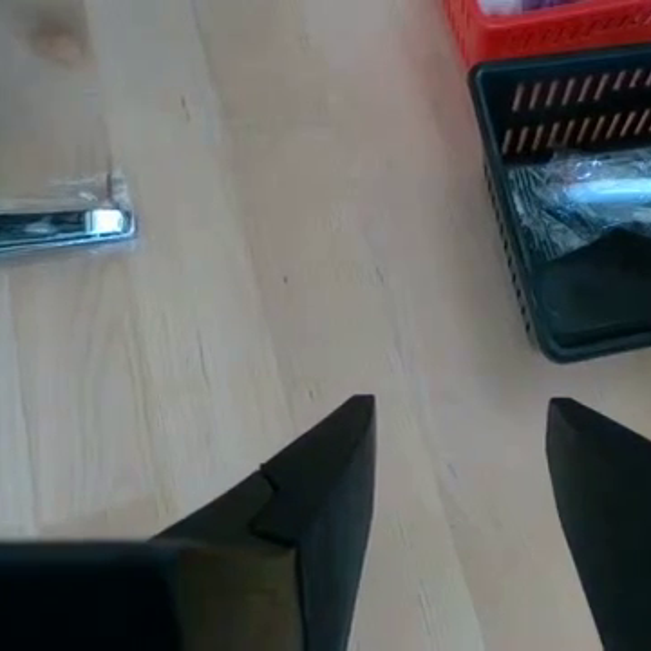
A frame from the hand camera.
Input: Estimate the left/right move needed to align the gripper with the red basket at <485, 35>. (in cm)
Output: It's 1.7 cm to the right.
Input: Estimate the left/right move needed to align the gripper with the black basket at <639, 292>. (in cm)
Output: It's 8.4 cm to the right.
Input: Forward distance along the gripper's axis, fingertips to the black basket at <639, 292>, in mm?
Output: I'd say 140 mm.
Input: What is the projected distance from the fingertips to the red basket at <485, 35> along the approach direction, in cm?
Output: 15.2 cm forward.
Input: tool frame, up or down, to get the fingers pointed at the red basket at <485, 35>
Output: The gripper should go up.
